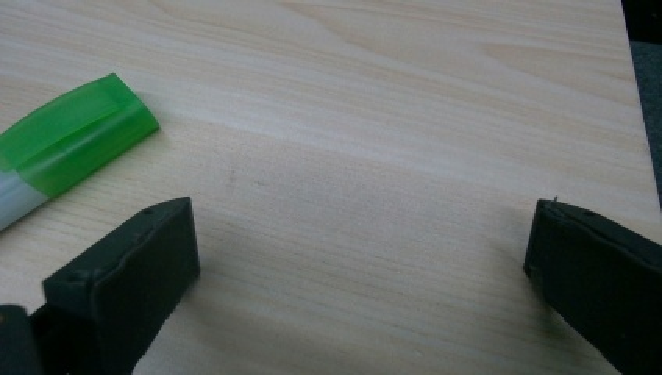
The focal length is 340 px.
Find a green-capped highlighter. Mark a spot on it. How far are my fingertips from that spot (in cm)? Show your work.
Where the fingertips would meet: at (357, 207), depth ~ 11.2 cm
Green-capped highlighter: at (74, 135), depth ~ 10.3 cm
Forward = object depth - fingertip depth = 10.3 - 11.2 = -0.9 cm
Right of the fingertips ~ -8.8 cm
Down from the fingertips ~ -2.3 cm
Total distance = sqrt(forward**2 + right**2 + down**2) = sqrt((-0.9)**2 + (-8.8)**2 + (-2.3)**2) = 9.1 cm
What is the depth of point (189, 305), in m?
0.094
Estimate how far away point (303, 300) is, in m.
0.095
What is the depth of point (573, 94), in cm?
12.8
